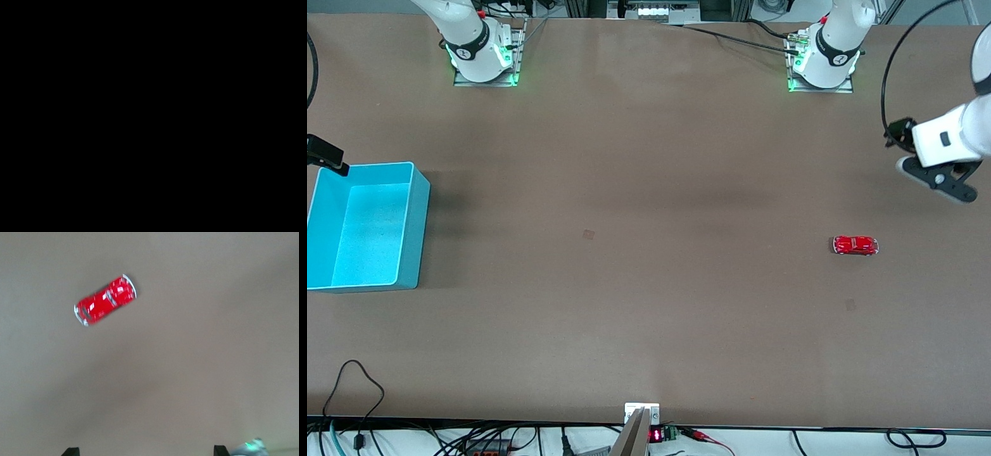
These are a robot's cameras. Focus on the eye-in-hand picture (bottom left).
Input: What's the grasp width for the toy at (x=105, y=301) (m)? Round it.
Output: ~0.04 metres
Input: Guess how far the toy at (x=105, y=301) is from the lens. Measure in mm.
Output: ~405 millimetres
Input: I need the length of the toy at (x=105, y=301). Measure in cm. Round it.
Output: ~12 centimetres
